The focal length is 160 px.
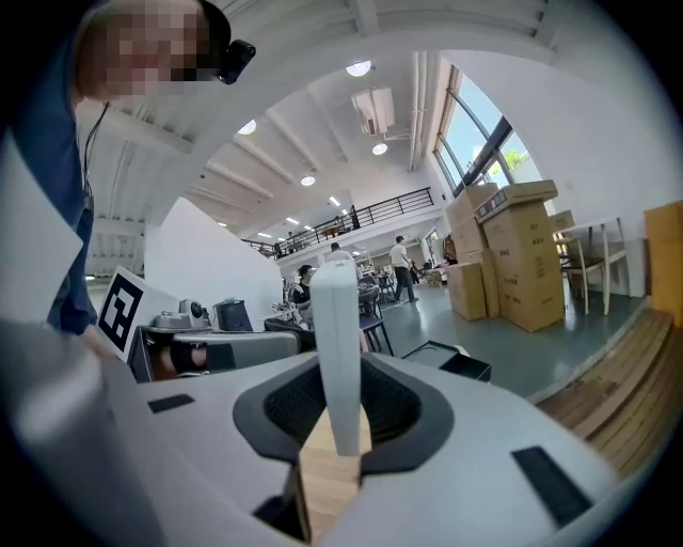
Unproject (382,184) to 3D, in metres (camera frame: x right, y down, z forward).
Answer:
(1.497, -3.553, 5.955)

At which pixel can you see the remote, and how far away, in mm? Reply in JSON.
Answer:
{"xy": [337, 319], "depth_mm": 82}

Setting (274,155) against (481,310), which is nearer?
(481,310)

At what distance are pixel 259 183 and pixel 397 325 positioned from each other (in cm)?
681.8

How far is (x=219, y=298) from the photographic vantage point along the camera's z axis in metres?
2.804

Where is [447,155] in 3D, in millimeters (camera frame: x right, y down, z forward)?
(3032, -3466, 3677)

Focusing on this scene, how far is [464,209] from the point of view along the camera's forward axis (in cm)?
161.6

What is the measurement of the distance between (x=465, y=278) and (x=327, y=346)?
2015mm

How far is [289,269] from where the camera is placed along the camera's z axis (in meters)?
7.012

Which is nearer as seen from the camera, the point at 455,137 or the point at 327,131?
the point at 455,137

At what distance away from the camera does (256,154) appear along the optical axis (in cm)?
411.8

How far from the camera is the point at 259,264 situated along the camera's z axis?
431.9 cm

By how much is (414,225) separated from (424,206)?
0.808m

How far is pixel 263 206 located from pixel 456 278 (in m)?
7.771

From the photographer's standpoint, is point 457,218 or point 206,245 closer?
point 457,218

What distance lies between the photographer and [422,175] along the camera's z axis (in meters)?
5.532

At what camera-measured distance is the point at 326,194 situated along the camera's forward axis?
20.701ft

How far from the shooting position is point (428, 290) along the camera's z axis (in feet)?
13.606
